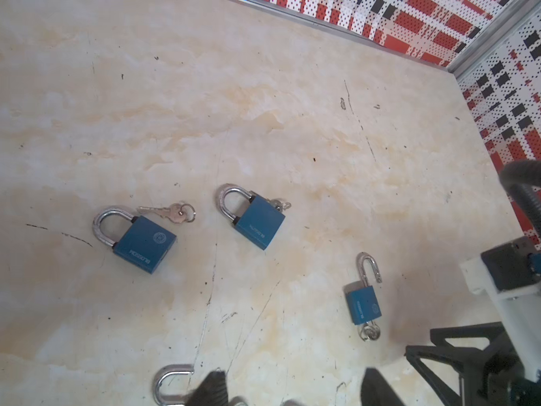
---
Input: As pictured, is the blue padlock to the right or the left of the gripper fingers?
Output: Right
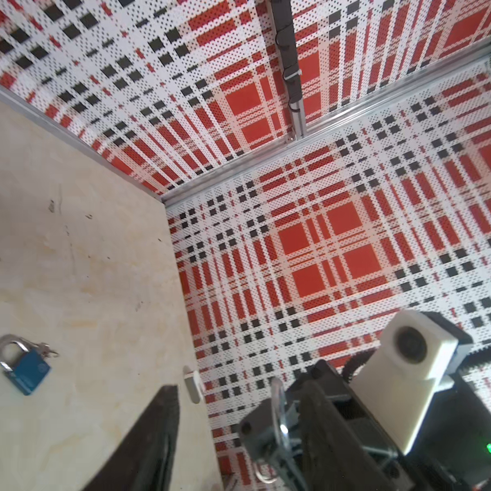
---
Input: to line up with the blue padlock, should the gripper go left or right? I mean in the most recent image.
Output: Left
